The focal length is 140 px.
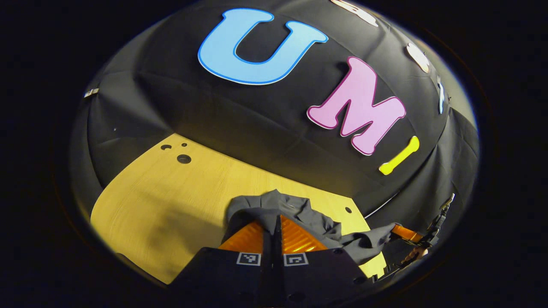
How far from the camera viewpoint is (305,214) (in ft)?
1.50

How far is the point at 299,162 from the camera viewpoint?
527mm

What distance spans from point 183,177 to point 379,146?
754 mm

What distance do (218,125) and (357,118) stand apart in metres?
0.47

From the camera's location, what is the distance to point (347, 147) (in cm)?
46.9

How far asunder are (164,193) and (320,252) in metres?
0.38

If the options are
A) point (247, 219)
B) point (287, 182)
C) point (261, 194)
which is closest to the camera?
point (247, 219)

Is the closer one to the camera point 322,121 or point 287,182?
point 322,121

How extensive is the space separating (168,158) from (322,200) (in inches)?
26.55

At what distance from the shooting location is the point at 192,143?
490 millimetres

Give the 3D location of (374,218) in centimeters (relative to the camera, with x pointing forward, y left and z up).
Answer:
(66.5, -70.2, -47.6)

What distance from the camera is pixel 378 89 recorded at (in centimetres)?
30.6

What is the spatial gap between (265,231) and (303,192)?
518mm

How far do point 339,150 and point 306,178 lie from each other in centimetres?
20.7

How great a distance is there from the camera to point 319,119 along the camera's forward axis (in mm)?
395

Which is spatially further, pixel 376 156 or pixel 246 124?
pixel 376 156

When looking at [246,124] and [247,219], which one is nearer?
[247,219]

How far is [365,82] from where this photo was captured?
0.30 m

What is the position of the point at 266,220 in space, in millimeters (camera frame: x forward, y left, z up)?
(120, 7, -68)

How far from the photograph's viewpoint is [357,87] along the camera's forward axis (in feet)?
1.03

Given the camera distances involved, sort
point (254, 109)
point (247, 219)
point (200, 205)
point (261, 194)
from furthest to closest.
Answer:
point (261, 194) → point (254, 109) → point (200, 205) → point (247, 219)

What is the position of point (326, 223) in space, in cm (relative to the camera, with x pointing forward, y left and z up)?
(44.3, -20.1, -28.4)

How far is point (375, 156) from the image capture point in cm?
50.2
